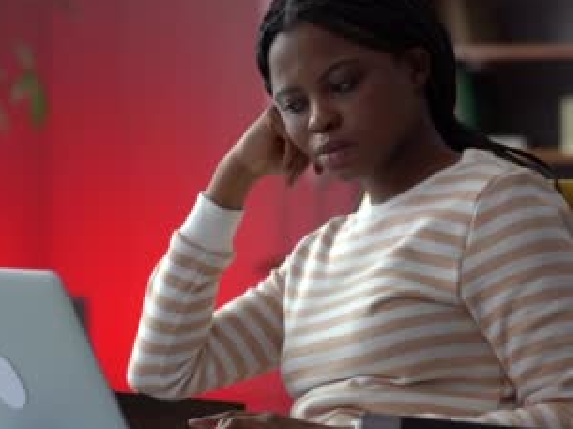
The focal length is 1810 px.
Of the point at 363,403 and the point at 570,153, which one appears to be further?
the point at 570,153

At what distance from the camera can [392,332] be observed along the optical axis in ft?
6.05

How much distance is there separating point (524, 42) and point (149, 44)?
1092 mm

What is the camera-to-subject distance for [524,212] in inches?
70.4

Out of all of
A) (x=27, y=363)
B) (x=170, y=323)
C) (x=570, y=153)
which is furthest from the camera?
(x=570, y=153)

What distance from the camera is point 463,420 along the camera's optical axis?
1593 millimetres

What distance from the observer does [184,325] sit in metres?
2.05

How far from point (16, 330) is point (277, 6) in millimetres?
513

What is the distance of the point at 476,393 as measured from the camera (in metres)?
1.81

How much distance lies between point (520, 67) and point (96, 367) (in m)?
3.61

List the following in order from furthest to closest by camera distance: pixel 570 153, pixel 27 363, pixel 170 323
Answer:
pixel 570 153
pixel 170 323
pixel 27 363

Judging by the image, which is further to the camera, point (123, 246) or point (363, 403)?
point (123, 246)

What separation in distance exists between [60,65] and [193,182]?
54 cm

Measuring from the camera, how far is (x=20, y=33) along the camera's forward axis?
5323mm

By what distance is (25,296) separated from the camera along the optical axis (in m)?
1.56

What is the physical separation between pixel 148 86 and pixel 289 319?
335 cm

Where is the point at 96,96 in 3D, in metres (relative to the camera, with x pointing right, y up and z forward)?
(-0.56, 0.35, 5.34)

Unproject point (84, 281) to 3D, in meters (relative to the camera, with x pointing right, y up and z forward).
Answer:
(-0.60, -0.20, 5.36)

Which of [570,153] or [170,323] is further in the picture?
[570,153]

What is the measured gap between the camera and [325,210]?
5.05 meters

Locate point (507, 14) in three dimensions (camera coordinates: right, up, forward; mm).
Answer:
(610, 555, 5010)

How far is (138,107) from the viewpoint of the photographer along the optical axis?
5.31 m

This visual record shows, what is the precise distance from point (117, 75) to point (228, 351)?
331 centimetres
